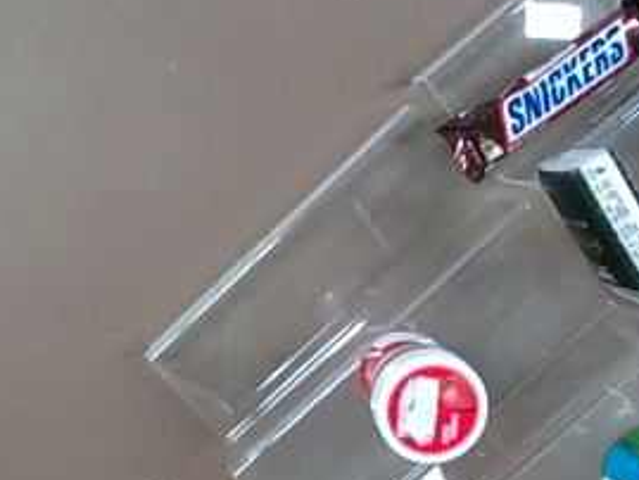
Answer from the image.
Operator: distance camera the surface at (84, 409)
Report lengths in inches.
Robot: 23.8
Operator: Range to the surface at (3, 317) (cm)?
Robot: 59.8
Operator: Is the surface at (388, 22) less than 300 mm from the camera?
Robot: Nope
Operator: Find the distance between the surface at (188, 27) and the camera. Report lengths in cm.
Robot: 59.5
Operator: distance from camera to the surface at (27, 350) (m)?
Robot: 0.600
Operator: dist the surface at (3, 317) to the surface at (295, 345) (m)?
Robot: 0.192
